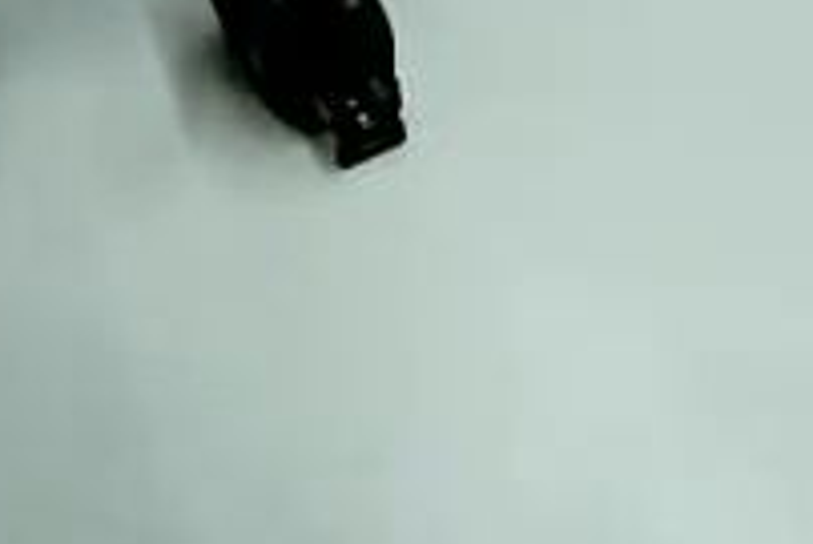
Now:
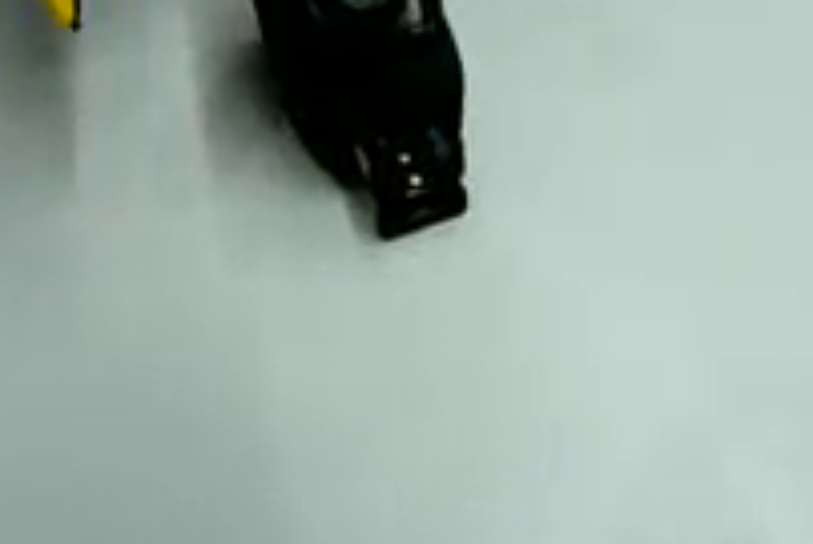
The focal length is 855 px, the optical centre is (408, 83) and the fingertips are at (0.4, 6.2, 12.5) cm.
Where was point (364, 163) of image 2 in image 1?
[321, 109]
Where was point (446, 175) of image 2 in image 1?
[388, 113]
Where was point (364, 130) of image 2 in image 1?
[318, 86]
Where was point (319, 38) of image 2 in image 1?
[276, 13]
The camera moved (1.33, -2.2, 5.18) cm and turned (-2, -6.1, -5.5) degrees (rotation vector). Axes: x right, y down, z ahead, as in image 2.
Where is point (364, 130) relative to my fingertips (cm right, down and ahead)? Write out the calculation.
Match in image 1: (318, 86)
Lens distortion: small
Without the rotation = (318, 86) rotated by (2, 6.1, 5.5) degrees = (411, 52)
Disparity in y = 52 − 130 = -78 px
Pixels from centre = 52 − 83 = -31 px
Depth = (focal length × move down − pixels from centre × move ahead) / disparity = (855 × (-2.2) − (-31) × 5.18) / (-78) = (-1881 − (-160.58)) / (-78) = -1720.42 / (-78) = 22.1 cm
Right of the camera = (x − centre x) × depth / focal length = (364 − 408) × 22.1 / 855 = -1.1 cm
Down from the camera = (y − centre y) × depth / focal length = (130 − 83) × 22.1 / 855 = 1.2 cm
Offset = (right, down, depth) − fingertips = (-1.1, 1.2, 22.1) − (0.4, 6.2, 12.5) = (-1.5, -5.0, 9.6) cm
Between the fingers? no
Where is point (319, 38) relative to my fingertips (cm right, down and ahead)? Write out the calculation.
Match in image 1: (276, 13)
Lens distortion: small
Without the rotation = (276, 13) rotated by (2, 6.1, 5.5) degrees = (376, -24)
Disparity in y = -24 − 38 = -62 px
Pixels from centre = -24 − 83 = -107 px
Depth = (focal length × move down − pixels from centre × move ahead) / disparity = (855 × (-2.2) − (-107) × 5.18) / (-62) = (-1881 − (-554.26)) / (-62) = -1326.74 / (-62) = 21.4 cm
Right of the camera = (x − centre x) × depth / focal length = (319 − 408) × 21.4 / 855 = -2.2 cm
Down from the camera = (y − centre y) × depth / focal length = (38 − 83) × 21.4 / 855 = -1.1 cm
Offset = (right, down, depth) − fingertips = (-2.2, -1.1, 21.4) − (0.4, 6.2, 12.5) = (-2.6, -7.3, 8.9) cm
Between the fingers? no
